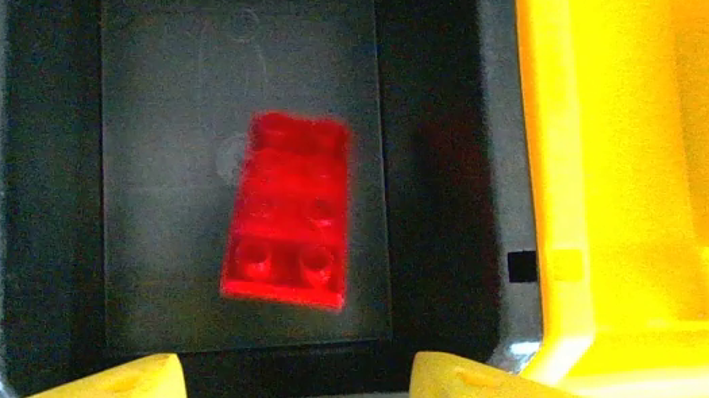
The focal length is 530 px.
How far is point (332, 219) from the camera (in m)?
0.156
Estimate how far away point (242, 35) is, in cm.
18.7
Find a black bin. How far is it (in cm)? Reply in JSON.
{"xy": [33, 131], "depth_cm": 12.0}
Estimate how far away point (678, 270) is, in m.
0.199
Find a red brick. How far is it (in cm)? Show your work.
Position in the image: (288, 212)
Edges: (235, 201), (349, 217)
Size in the image = sqrt((349 - 235)^2 + (217 - 201)^2) = 115 px
Physical size: about 3.4 cm
Depth = focal length * physical size / size in the image = 530 * 3.4 / 115 = 15.7 cm
